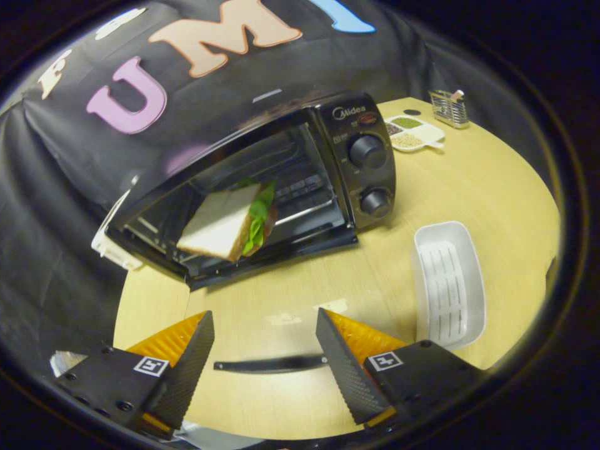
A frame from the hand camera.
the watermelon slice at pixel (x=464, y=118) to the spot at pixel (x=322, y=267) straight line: not in frame
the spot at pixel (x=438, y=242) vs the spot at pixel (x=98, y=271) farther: the spot at pixel (x=98, y=271)
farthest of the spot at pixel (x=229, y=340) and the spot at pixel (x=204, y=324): the spot at pixel (x=229, y=340)
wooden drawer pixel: wooden drawer not visible
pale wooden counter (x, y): (x=298, y=281)
